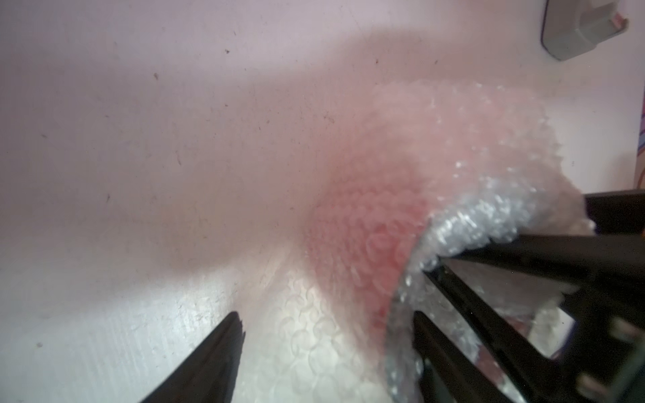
### Which would the camera see as farther away: the spot at pixel 495,47 or the spot at pixel 241,63?
The spot at pixel 495,47, I'd say.

### Distance from camera to the spot at pixel 218,354: does it exceed 4 cm? Yes or no?
Yes.

### How far does the camera sit from the spot at pixel 84,307 (centimeters)?
About 10.5 cm from the camera.

### Let me know the depth of the spot at pixel 161,190. Answer in centimeters.
About 11.1 cm from the camera.

### Camera-to-spot at pixel 223,96 range (centimeters)?
It's 11.6 cm away.

### Could you work out the distance between the spot at pixel 495,47 and the spot at pixel 84,307 (centimeters)?
Close to 32.5 cm.

### Depth estimate for the spot at pixel 211,112, please. Answer in centimeters.
Its depth is about 11.5 cm.

### Say how far the spot at pixel 218,354 is from the spot at pixel 211,112. Answer in centimeters.
Just about 10.1 cm.

